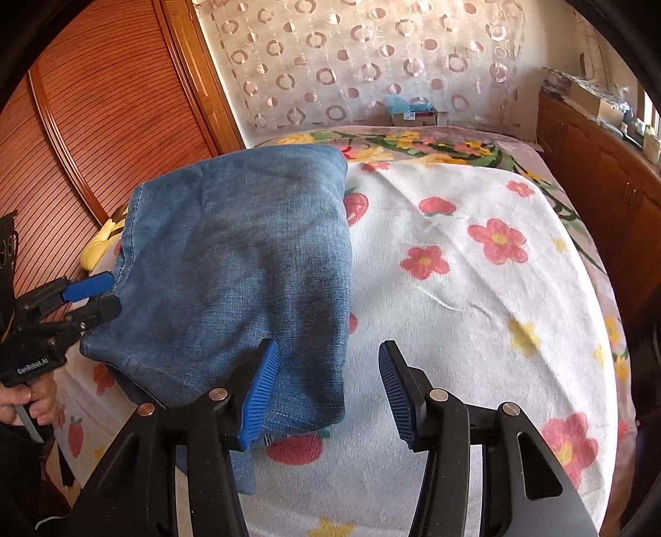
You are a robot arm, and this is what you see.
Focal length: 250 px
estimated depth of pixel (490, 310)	195 millimeters
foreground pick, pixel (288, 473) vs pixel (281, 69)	pixel (288, 473)
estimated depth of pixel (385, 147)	987 millimeters
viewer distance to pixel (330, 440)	162 millimeters
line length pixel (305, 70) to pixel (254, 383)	2039 millimeters
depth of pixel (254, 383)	85 millimeters
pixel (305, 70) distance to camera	1359 millimeters
